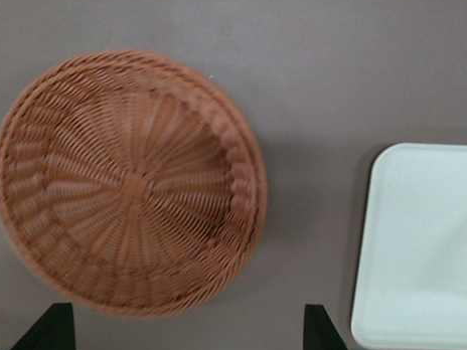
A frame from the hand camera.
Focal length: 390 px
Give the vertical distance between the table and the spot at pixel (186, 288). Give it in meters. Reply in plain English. It's 0.044m up.
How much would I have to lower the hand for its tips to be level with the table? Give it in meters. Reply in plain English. The drop is 0.302m.
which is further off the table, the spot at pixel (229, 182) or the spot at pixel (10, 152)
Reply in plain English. The spot at pixel (10, 152) is higher.
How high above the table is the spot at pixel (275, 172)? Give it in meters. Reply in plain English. Its height is 0.000m.
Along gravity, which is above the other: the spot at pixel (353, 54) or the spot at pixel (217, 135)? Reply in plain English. The spot at pixel (217, 135) is higher.
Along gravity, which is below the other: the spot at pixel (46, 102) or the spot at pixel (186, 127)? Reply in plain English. It's the spot at pixel (186, 127).
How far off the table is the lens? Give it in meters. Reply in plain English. It's 0.446m up.
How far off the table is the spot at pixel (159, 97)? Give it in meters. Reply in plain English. It's 0.015m up.
